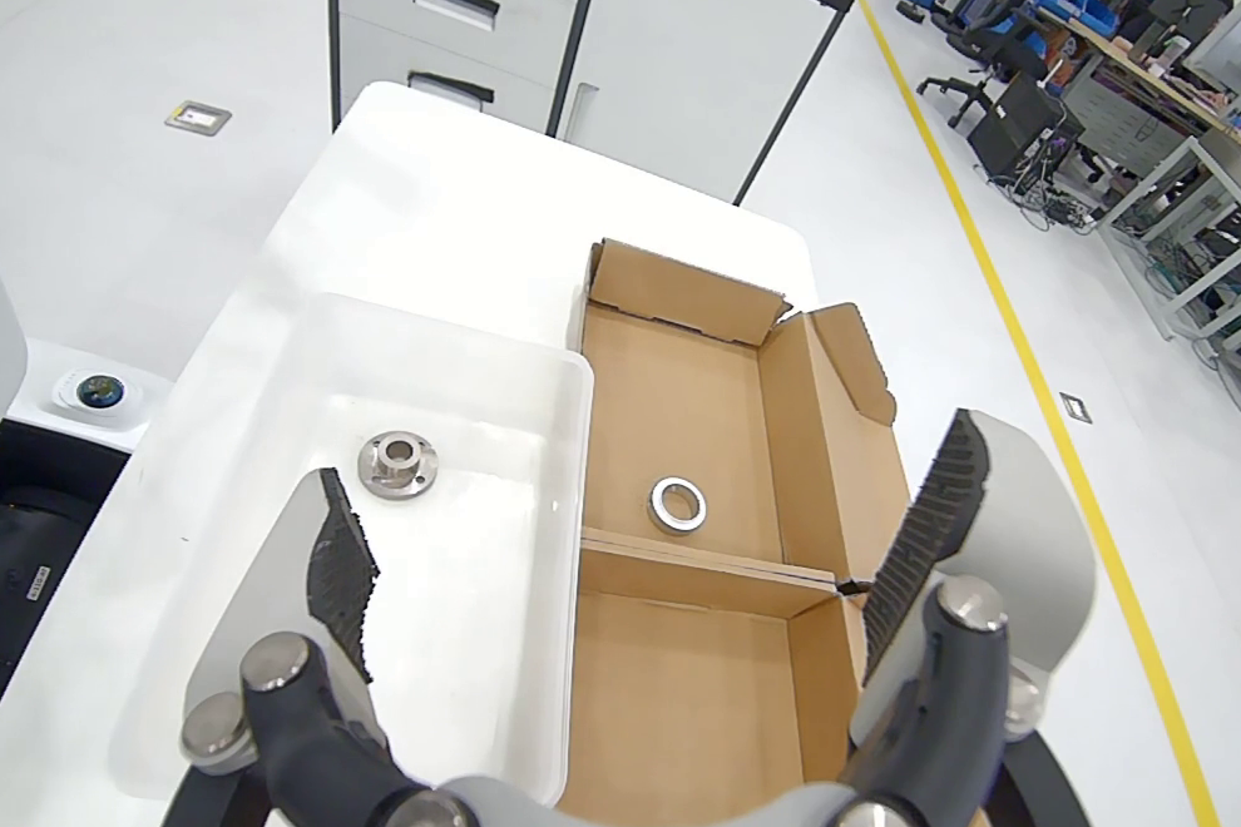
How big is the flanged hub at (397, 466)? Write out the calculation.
Physical size ≈ 5.1 cm
Endpoints: (397, 431), (397, 500)
Size in the image = 500 - 431 = 69 px
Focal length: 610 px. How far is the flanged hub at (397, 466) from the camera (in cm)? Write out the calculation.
Depth = focal length × physical size / size in the image = 610 × 5.1 / 69 = 45.1 cm
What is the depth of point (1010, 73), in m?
3.796
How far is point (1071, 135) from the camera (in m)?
3.164
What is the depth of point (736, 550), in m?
0.521
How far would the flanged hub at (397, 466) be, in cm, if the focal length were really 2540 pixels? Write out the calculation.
Depth = focal length × physical size / size in the image = 2540 × 5.1 / 69 = 187.7 cm
